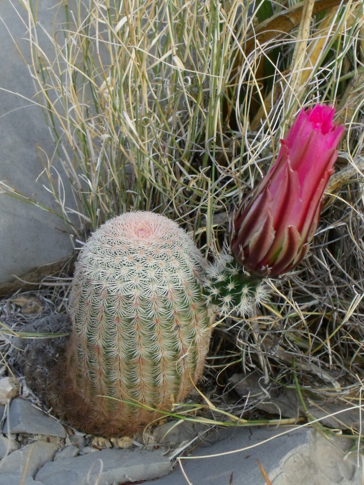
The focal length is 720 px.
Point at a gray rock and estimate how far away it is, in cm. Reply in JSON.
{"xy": [31, 421], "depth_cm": 34.0}
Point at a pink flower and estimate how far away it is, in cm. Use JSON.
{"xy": [287, 197], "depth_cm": 26.6}
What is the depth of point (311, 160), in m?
0.261
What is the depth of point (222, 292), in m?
0.304
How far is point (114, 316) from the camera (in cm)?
30.0
